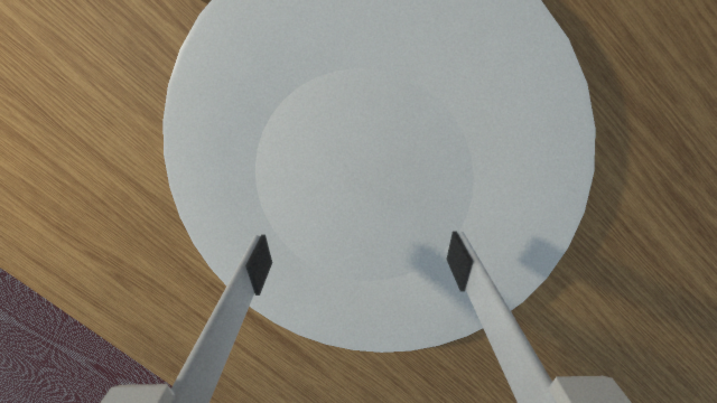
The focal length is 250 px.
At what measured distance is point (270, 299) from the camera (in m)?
0.21

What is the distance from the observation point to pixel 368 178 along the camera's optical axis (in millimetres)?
173

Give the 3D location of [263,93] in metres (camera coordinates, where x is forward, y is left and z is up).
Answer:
(0.161, 0.060, 0.068)

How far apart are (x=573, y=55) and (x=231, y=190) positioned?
0.704 feet

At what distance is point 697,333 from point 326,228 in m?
0.27

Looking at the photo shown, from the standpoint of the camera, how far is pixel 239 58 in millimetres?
150

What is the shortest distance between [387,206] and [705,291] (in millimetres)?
218

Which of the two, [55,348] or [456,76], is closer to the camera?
[456,76]

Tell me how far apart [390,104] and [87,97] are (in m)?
0.22

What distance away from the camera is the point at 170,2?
0.16 metres

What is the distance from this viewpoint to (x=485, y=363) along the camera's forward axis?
0.22 metres

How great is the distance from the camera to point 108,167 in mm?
208

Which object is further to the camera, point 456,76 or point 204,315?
point 204,315

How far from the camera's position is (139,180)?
208 millimetres

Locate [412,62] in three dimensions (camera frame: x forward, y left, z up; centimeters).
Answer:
(14.3, -3.1, 7.9)

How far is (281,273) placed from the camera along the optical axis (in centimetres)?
20.6

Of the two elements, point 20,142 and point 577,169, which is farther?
point 20,142
